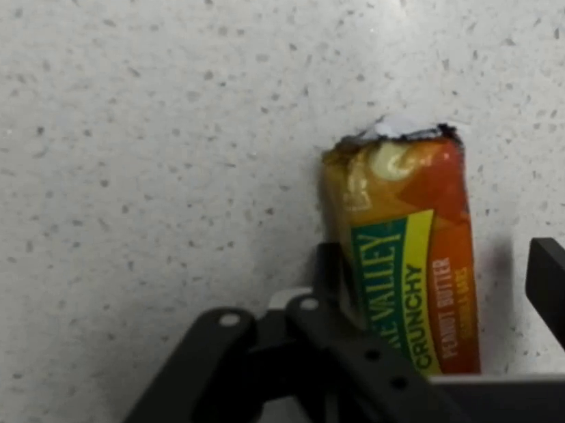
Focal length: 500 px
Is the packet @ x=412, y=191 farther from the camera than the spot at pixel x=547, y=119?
No.
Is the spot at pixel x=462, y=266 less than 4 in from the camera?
No.
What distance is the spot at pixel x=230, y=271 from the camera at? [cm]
Around 16.9 cm.
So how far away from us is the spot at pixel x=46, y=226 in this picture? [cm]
Around 16.1 cm.
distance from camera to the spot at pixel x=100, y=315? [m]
Around 0.171 m.
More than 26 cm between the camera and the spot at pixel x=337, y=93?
No.
